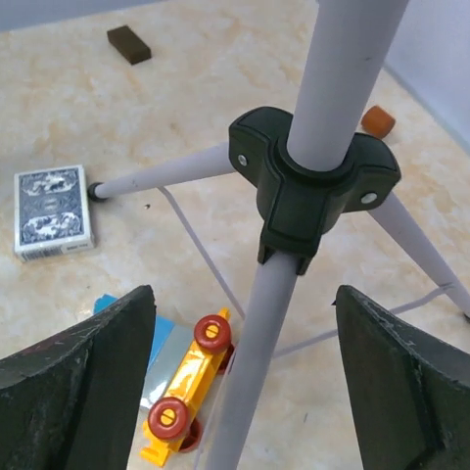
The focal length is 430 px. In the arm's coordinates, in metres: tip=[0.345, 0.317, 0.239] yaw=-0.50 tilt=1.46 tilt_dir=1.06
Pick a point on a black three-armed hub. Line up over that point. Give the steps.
Black three-armed hub: at (304, 196)
Spot straight below the gripper: (245, 296)
Offset right in the picture ≈ 0.015 m
Offset up in the picture ≈ 0.017 m
Picture right, in the arm's axes = (cos(yaw), sin(yaw)) = (cos(-0.50), sin(-0.50)) = (0.878, -0.479)
Picture up, in the arm's axes = (-sin(yaw), cos(yaw)) = (0.479, 0.878)
Move = offset right · picture right + offset up · picture up = 0.015 · (0.878, -0.479) + 0.017 · (0.479, 0.878) = (0.021, 0.008) m
New position = tip + move = (0.345, 0.317) + (0.021, 0.008) = (0.366, 0.325) m
Distance to move = √(0.021² + 0.008²) = 0.022 m
Lined up before moving (within 0.02 m)? 0.022 ≥ 0.02, so no
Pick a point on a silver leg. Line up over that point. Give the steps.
Silver leg: at (203, 165)
Spot straight below the gripper: (245, 296)
Offset right in the picture ≈ -0.019 m
Offset up in the picture ≈ 0.072 m
Picture right, in the arm's axes = (cos(yaw), sin(yaw)) = (cos(-0.50), sin(-0.50)) = (0.878, -0.479)
Picture up, in the arm's axes = (-sin(yaw), cos(yaw)) = (0.479, 0.878)
Move = offset right · picture right + offset up · picture up = -0.019 · (0.878, -0.479) + 0.072 · (0.479, 0.878) = (0.018, 0.072) m
New position = tip + move = (0.345, 0.317) + (0.018, 0.072) = (0.363, 0.389) m
Distance to move = √(0.018² + 0.072²) = 0.074 m
Lined up before moving (within 0.02 m)? 0.074 ≥ 0.02, so no
